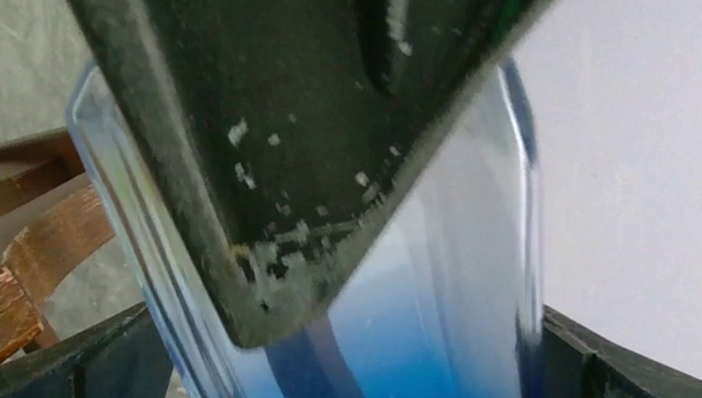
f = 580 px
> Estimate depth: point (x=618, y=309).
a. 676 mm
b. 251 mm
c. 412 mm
c
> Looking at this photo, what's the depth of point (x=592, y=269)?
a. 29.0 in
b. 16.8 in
b
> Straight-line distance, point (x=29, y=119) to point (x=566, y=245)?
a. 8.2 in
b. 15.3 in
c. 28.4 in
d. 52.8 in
b
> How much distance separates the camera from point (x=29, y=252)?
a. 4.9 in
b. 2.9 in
a
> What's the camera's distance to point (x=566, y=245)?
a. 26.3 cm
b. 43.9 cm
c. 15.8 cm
b
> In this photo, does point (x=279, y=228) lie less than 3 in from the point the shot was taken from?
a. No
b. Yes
b
